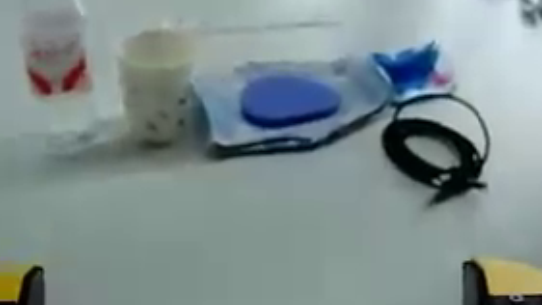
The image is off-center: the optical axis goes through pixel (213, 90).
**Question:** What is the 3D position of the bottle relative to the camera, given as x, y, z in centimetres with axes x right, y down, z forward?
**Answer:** (-13.4, -5.0, 26.7)

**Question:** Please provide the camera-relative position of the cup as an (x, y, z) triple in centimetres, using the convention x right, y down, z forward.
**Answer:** (-7.6, 2.6, 34.2)

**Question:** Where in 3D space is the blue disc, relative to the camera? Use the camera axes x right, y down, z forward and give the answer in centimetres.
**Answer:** (3.9, 0.5, 41.0)

